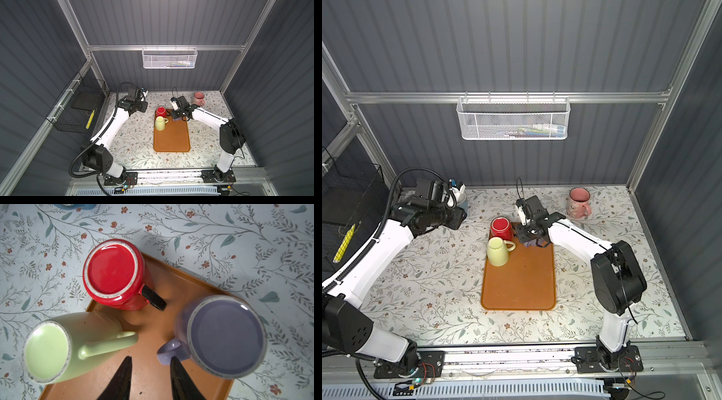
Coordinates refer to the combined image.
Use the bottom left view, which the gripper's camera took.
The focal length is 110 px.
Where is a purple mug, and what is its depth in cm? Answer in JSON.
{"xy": [226, 338], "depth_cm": 10.9}
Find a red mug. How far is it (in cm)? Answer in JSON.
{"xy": [112, 271], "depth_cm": 13.7}
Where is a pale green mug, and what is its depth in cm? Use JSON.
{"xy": [47, 351], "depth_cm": 11.2}
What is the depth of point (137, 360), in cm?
19.6
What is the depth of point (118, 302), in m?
0.130
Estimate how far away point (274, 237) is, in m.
0.200
